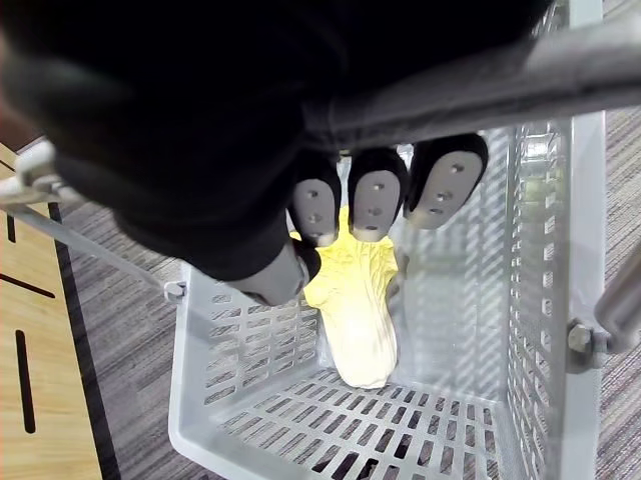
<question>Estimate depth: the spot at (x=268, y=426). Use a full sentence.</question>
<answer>From the viewpoint of this photo, the spot at (x=268, y=426) is 24.7 cm away.</answer>
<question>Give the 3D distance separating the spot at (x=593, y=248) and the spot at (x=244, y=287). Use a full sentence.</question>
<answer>The distance from the spot at (x=593, y=248) to the spot at (x=244, y=287) is 13.0 cm.</answer>
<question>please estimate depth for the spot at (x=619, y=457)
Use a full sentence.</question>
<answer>Looking through the camera, the spot at (x=619, y=457) is about 45.6 cm away.</answer>
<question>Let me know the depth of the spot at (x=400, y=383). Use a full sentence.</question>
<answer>From the look of it, the spot at (x=400, y=383) is 31.6 cm from the camera.</answer>
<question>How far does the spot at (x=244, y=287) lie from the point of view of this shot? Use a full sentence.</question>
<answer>From the viewpoint of this photo, the spot at (x=244, y=287) is 9.2 cm away.</answer>
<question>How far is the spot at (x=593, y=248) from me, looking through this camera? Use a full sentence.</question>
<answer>The estimated depth of the spot at (x=593, y=248) from the camera is 11.3 cm.</answer>
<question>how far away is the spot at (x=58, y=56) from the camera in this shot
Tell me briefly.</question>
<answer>The spot at (x=58, y=56) sits 3.9 cm from the camera.</answer>
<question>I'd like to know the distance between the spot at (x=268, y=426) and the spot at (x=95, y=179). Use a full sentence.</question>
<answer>A string stretched from the spot at (x=268, y=426) to the spot at (x=95, y=179) would measure 25.0 cm.</answer>
